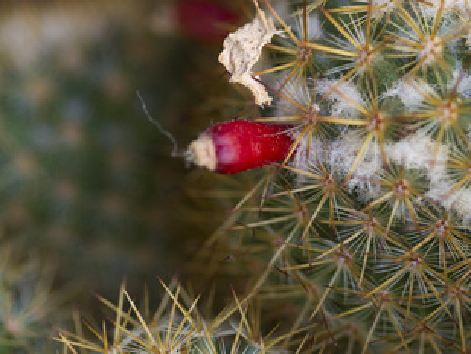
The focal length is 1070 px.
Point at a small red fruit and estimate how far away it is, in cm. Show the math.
Pixel: (240, 145)
Edges: (186, 153), (291, 139)
Apparent size = sqrt((291 - 186)**2 + (153 - 139)**2) = 106 px
True size ~ 1.2 cm
Depth = focal length * true size / apparent size = 1070 * 1.2 / 106 = 12.1 cm
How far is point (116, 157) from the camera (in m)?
0.161
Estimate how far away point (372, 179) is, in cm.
12.2
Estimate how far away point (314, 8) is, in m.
0.130
